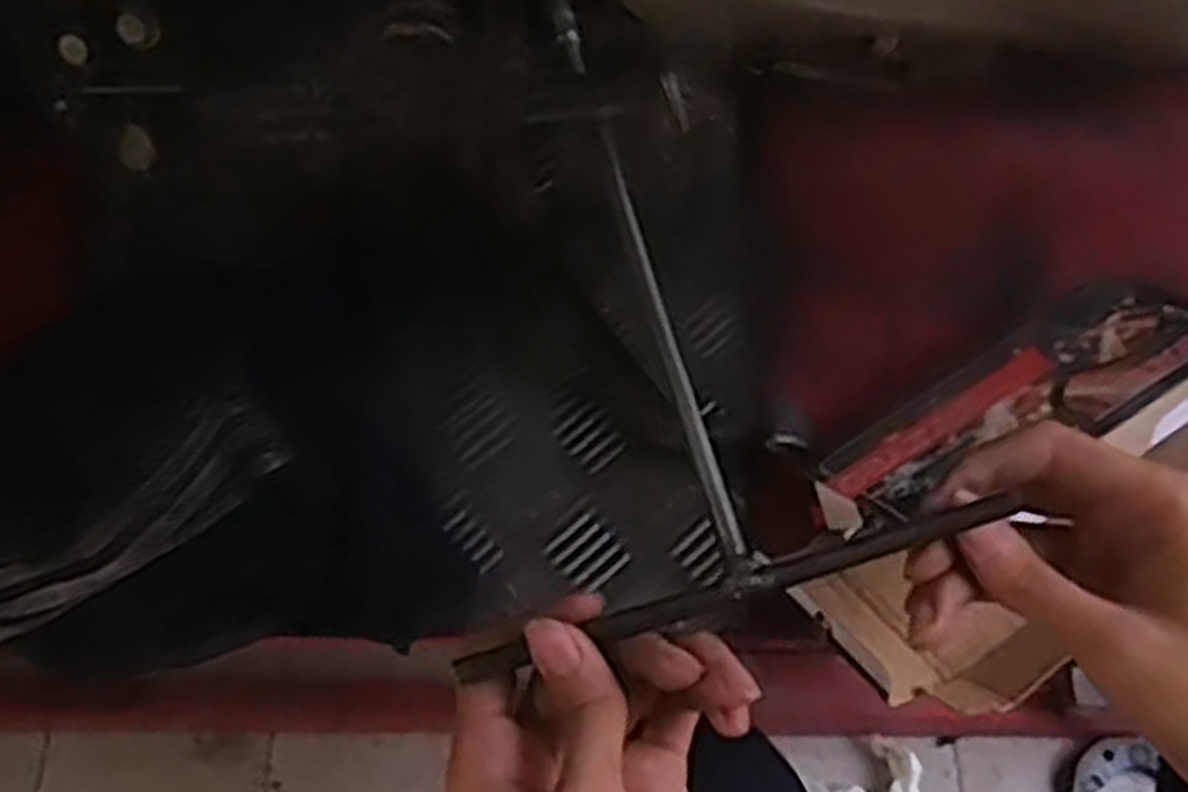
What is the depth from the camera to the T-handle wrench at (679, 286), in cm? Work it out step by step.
Opposite edges: (612, 7), (612, 641)
Actual span across the line of sight ≈ 21.8 cm
Span in the image = 641 − 7 = 634 px
Focal length ≈ 1210 px
Distance = focal length × actual span ÷ span in the image = 1210 × 21.8 ÷ 634 = 41.6 cm
